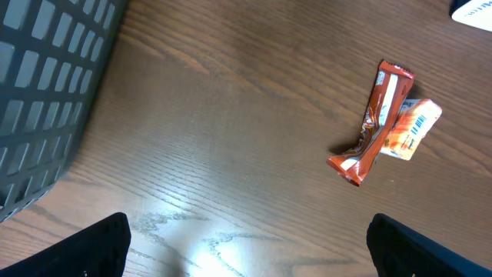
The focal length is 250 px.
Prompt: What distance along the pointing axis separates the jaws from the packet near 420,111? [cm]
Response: 21.0

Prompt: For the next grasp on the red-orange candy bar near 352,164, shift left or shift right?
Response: right

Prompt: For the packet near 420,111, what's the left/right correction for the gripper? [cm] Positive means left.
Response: -20.7

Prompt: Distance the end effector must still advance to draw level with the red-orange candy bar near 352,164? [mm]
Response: 196

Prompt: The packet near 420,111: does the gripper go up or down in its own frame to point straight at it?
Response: down

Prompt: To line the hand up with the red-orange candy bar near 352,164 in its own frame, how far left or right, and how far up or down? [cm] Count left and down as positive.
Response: (-13.2, 9.3)

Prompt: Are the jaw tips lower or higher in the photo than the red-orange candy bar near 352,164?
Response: lower

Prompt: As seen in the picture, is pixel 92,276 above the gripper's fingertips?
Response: no

